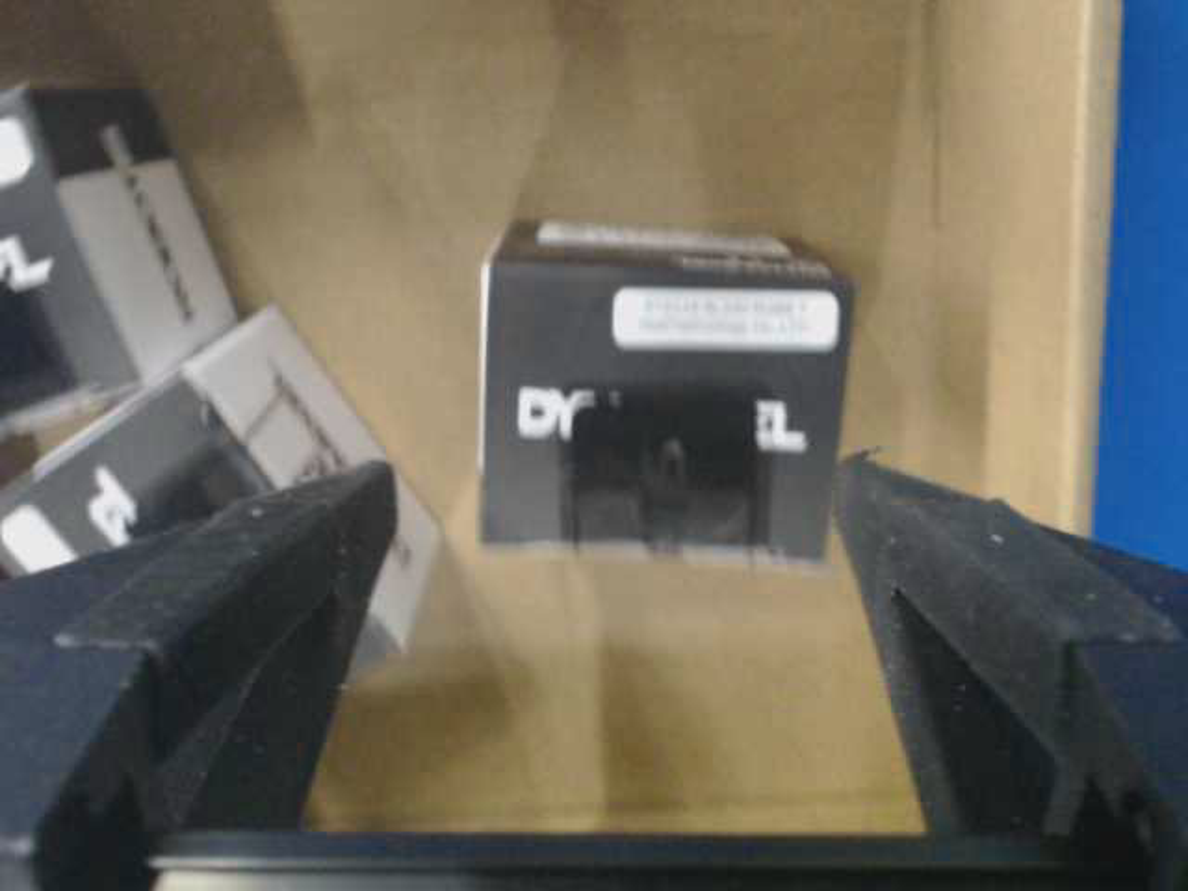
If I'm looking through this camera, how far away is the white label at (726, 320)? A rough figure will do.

19 centimetres

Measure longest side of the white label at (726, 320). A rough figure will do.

3 centimetres

